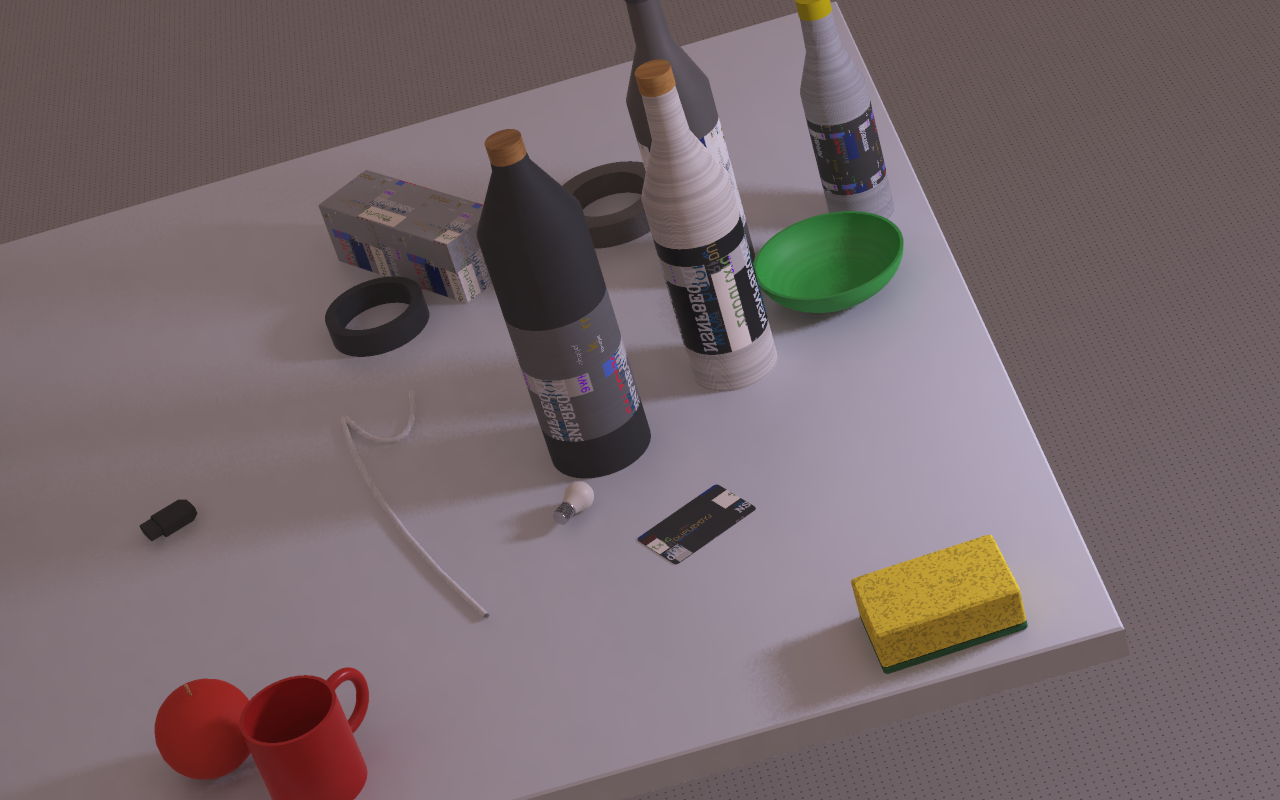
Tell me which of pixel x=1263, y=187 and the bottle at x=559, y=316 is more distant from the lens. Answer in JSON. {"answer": "pixel x=1263, y=187"}
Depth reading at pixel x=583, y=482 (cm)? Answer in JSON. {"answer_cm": 223}
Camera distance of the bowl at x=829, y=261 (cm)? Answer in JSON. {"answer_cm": 244}
